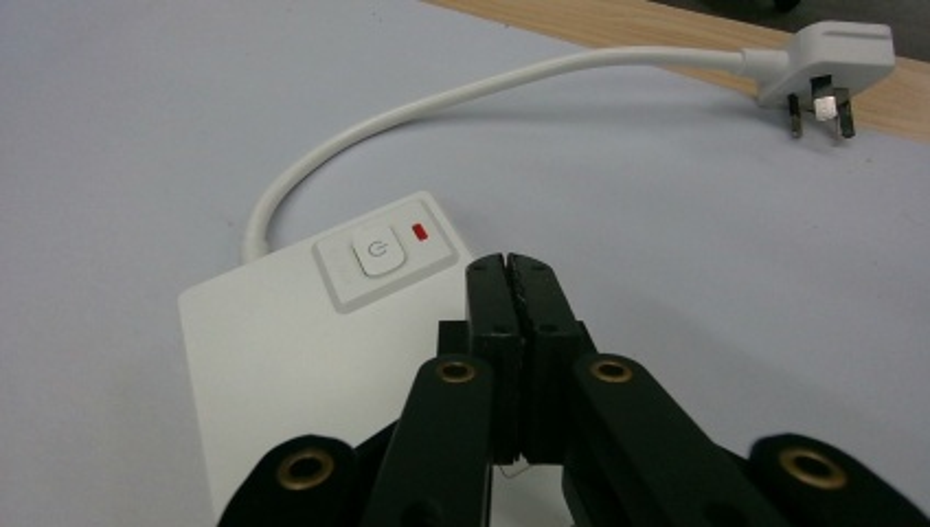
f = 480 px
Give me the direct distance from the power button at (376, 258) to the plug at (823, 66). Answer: 0.18 metres
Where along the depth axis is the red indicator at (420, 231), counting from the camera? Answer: 0.15 metres
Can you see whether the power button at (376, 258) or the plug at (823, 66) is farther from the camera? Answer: the plug
